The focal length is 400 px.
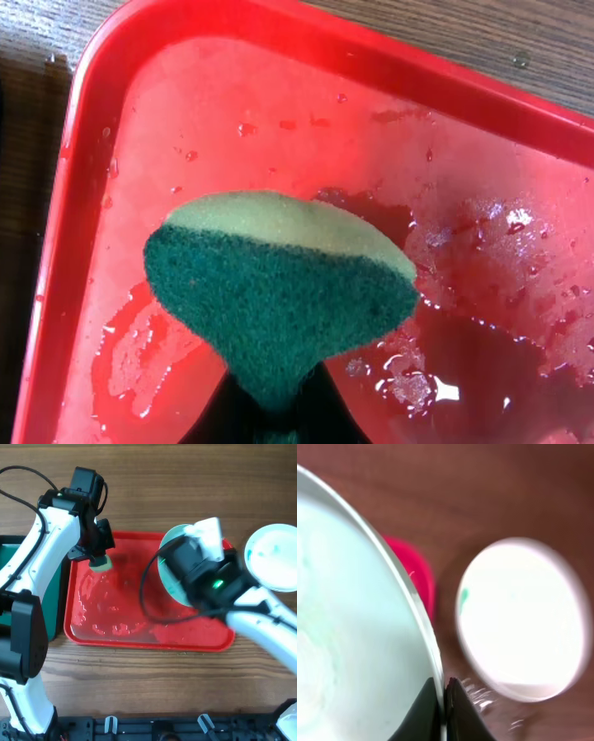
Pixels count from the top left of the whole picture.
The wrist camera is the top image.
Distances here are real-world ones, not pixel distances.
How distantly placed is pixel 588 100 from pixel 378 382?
0.521 ft

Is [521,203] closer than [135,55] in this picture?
No

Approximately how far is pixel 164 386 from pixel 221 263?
0.448 feet

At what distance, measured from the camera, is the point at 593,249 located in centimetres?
19.6

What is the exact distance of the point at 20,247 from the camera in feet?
0.506

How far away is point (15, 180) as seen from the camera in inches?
5.79

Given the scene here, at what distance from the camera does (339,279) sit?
7.4cm

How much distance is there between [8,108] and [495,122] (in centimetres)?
18.6

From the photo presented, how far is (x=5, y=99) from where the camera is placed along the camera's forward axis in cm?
13.9

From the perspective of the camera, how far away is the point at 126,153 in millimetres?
148

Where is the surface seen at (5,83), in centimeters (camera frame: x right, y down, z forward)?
(-10.3, -4.9, 13.7)

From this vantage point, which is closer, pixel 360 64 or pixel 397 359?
pixel 360 64

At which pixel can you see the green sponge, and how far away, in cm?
(279,296), 7.3 cm

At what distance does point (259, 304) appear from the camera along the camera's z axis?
0.073 metres

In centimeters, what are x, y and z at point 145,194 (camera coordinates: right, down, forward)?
(-5.9, -1.1, 15.4)

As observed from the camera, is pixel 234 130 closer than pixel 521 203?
Yes

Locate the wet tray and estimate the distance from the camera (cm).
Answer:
(526, 161), 17.7 cm

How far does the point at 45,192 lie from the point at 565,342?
25.3cm

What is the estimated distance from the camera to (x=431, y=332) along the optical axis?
19.5cm
